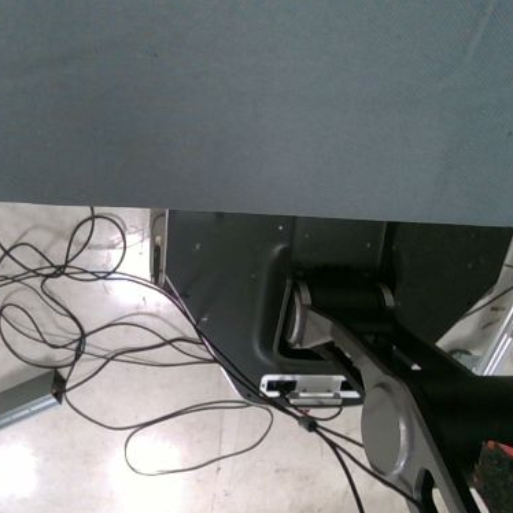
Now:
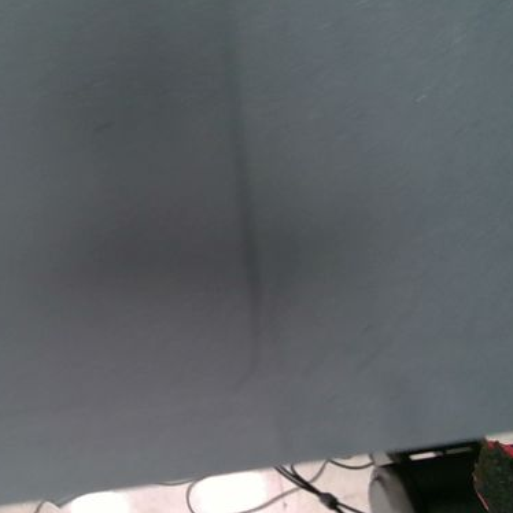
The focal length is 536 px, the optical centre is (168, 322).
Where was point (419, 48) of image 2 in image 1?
out of view
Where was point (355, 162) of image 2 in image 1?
out of view
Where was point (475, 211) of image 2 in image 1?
out of view
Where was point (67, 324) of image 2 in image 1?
out of view
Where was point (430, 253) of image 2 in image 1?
out of view
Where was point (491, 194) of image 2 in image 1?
out of view
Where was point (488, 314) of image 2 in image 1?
out of view
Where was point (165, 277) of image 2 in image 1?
out of view
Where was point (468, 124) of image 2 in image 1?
out of view
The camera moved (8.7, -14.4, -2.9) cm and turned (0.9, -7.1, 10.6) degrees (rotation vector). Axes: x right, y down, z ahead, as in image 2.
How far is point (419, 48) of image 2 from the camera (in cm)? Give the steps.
Same point in image 1: out of view, so can't triangulate
Depth ≈ 16.4 cm
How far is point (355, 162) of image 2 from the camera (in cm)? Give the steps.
Same point in image 1: out of view, so can't triangulate
Depth ≈ 18.3 cm
